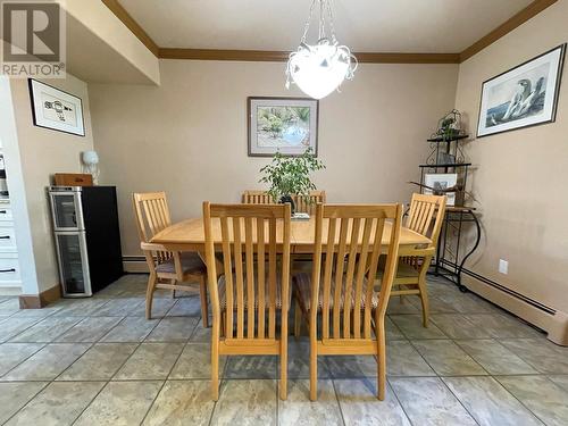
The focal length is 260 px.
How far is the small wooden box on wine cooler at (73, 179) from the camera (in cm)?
235.9
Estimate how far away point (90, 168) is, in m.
2.71
